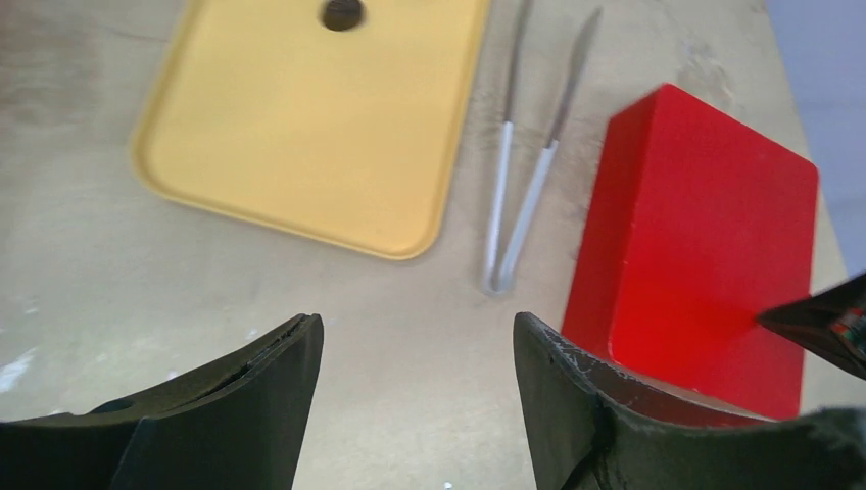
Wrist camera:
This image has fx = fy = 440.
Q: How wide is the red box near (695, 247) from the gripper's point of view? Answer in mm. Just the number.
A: 205
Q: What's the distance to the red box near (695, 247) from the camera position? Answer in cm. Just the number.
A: 35.5
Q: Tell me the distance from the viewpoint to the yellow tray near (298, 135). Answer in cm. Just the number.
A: 33.6
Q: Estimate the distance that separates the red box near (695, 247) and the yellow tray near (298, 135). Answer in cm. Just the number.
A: 32.9
